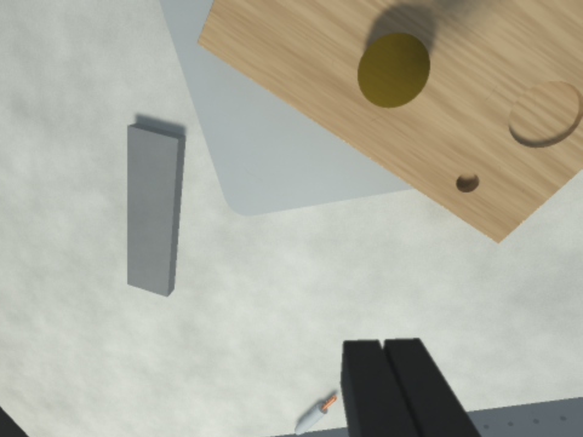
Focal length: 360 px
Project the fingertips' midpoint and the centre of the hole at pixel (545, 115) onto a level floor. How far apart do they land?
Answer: 8 cm
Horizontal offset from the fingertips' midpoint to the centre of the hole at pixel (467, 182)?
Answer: 4 cm
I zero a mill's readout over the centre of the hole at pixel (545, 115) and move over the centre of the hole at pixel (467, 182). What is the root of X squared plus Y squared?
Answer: 4 cm
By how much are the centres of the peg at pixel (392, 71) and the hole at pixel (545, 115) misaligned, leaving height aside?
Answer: 7 cm
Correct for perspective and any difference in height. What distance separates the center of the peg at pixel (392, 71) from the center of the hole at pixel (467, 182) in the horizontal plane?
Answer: 7 cm
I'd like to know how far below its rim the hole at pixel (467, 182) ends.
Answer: 1 cm
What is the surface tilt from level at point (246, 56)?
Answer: 0 degrees
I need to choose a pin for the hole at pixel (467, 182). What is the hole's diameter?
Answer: 1 cm
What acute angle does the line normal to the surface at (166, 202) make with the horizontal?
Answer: 89 degrees
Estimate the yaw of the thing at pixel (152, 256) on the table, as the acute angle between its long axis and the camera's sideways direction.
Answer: 78 degrees
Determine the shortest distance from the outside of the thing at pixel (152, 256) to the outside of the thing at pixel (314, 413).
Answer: 15 cm
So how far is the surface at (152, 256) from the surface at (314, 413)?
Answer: 18 cm
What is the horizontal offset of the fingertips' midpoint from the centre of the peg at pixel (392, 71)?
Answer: 6 cm
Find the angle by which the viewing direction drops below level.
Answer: 64 degrees
